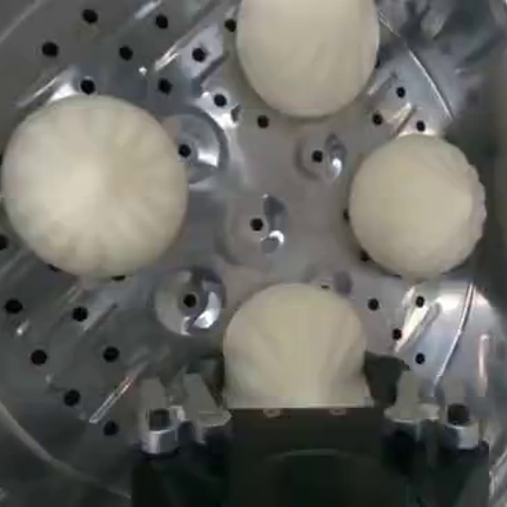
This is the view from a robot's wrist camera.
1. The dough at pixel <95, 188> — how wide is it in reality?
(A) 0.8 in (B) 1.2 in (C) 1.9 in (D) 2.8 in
D
